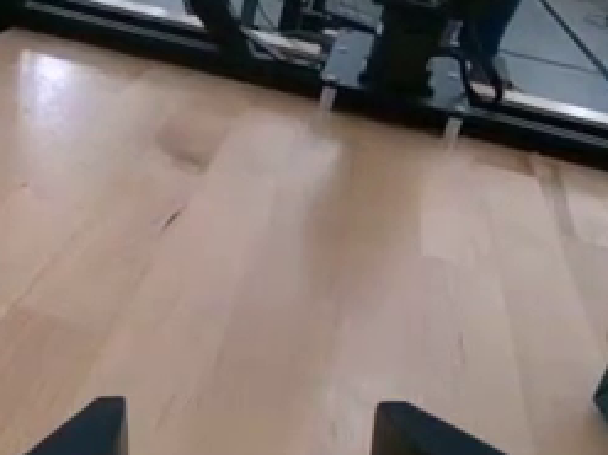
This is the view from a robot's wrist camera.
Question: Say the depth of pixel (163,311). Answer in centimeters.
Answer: Approx. 36.9 centimeters.

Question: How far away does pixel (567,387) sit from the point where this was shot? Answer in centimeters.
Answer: Approx. 39.7 centimeters.

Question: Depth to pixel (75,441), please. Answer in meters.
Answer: Approx. 0.084 meters.

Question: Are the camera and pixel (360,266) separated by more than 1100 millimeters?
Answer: No.

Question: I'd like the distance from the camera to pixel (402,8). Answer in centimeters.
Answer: Approx. 68.8 centimeters.

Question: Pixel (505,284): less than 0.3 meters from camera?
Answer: No.

